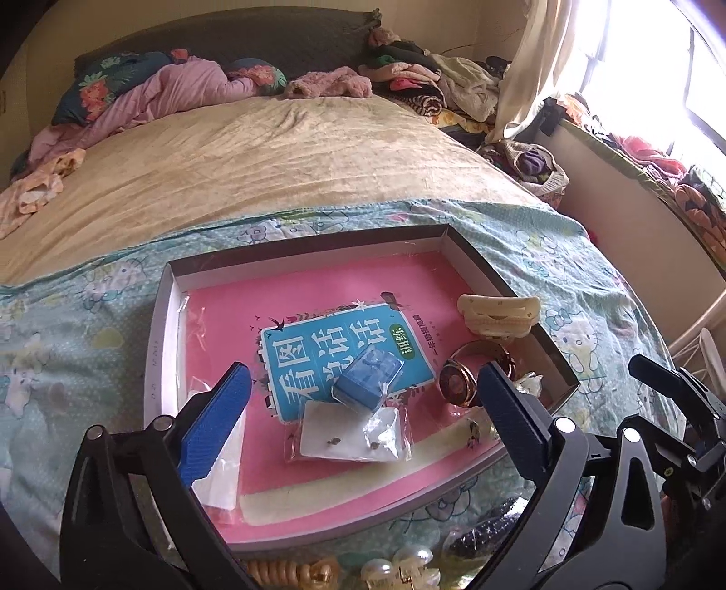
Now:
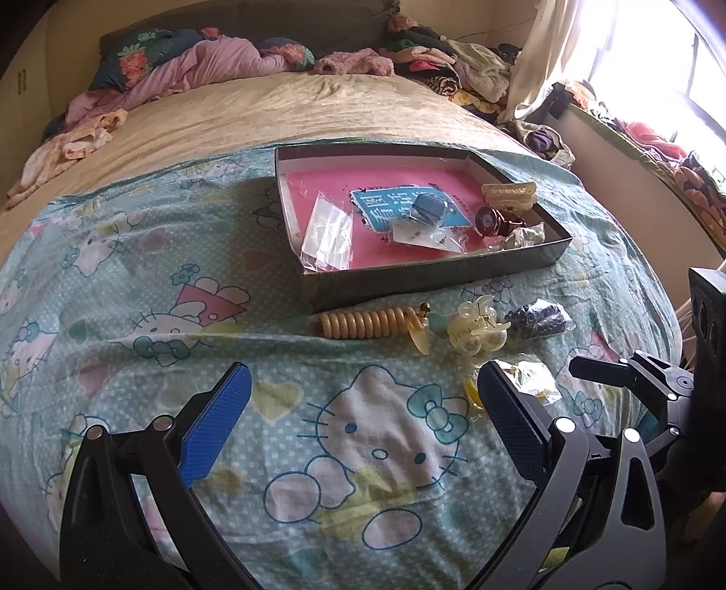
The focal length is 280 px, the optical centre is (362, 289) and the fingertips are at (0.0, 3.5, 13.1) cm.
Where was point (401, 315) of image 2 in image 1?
[294, 578]
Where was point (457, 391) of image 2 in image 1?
out of view
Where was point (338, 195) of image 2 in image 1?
[244, 339]
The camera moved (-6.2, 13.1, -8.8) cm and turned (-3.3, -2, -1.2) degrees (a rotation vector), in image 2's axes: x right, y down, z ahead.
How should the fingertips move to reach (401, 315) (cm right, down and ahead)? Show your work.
Same point in image 1: (294, 578)
Lens distortion: too large to triangulate
Depth by eye ≈ 18.1 cm
Right of the camera = (x − centre x) × depth / focal length = (401 − 362) × 18.1 / 280 = 2.5 cm
Down from the camera = (y − centre y) × depth / focal length = (315 − 289) × 18.1 / 280 = 1.7 cm
From the fingertips = (right, down, depth) − fingertips = (2.5, 1.7, 18.1) − (0.0, 3.5, 13.1) = (2.5, -1.8, 5.0) cm
Between the fingers? no
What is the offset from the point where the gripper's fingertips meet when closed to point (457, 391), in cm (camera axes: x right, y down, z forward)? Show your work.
Same point in image 1: out of view, so can't triangulate
Depth by eye ≈ 17.2 cm
Right of the camera ≈ 6.4 cm
Down from the camera ≈ 6.9 cm
From the fingertips = (right, down, depth) − fingertips = (6.4, 6.9, 17.2) − (0.0, 3.5, 13.1) = (6.4, 3.4, 4.1) cm
Between the fingers? no
